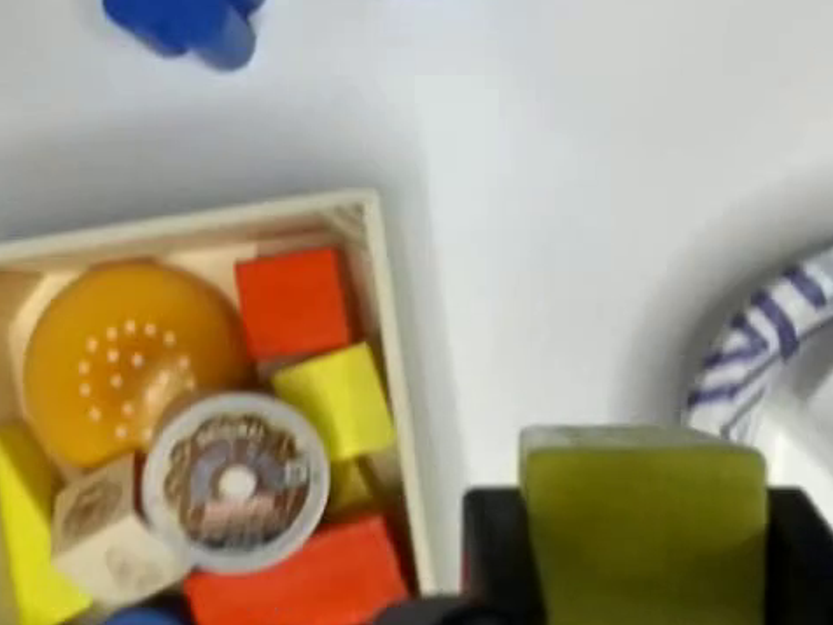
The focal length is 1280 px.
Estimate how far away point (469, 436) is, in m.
0.40
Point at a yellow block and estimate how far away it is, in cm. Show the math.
Location: (328, 384)
Edge pixels: (318, 358), (351, 458)
Size in pixels = sqrt((351 - 318)^2 + (458 - 358)^2) = 105 px
Real size: about 3.0 cm
Distance = focal length * real size / size in pixels = 1280 * 3.0 / 105 = 36.6 cm
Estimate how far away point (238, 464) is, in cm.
34.5
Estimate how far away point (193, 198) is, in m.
0.40
